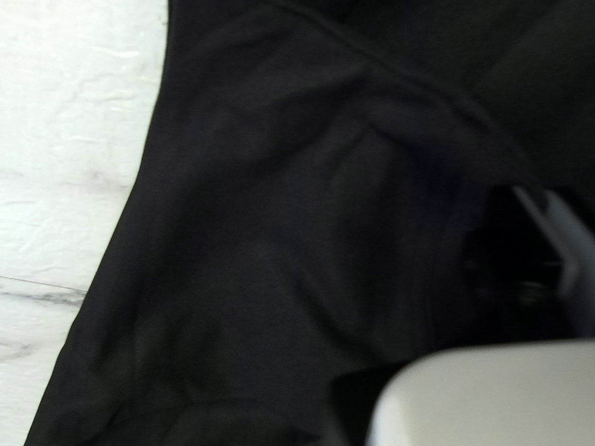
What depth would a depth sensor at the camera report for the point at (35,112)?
About 197 mm
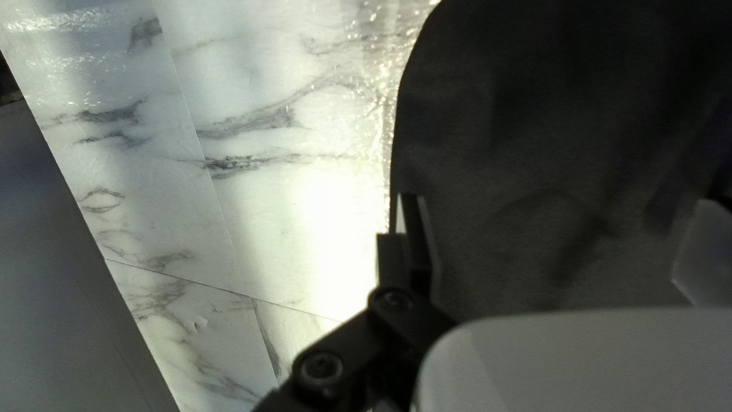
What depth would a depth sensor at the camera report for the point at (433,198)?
About 200 mm
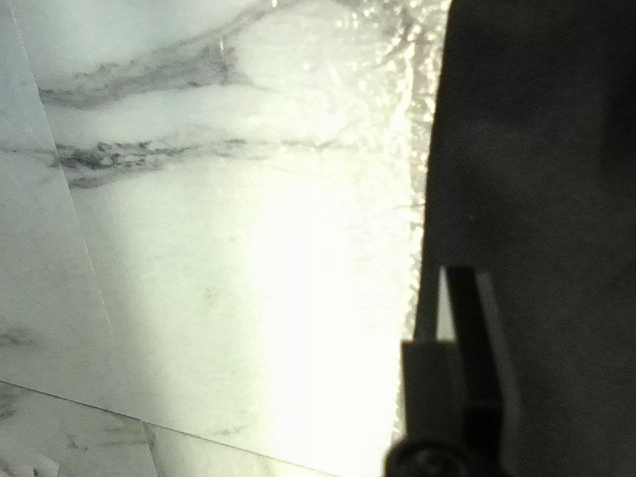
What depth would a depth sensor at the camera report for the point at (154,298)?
About 265 mm
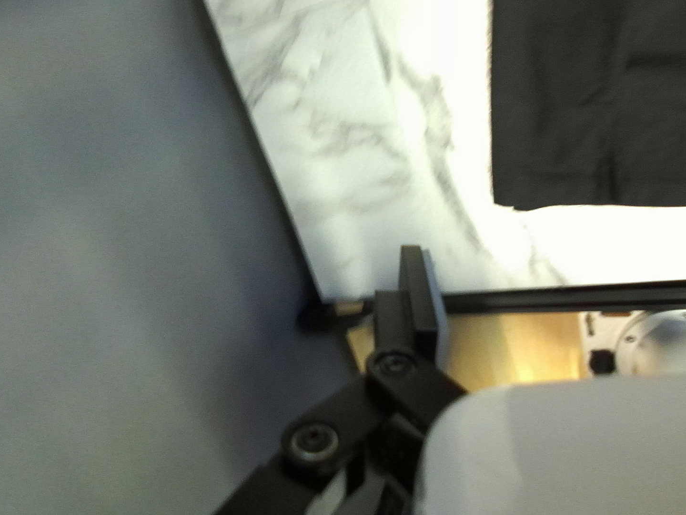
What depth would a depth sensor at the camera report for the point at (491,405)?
About 78 mm
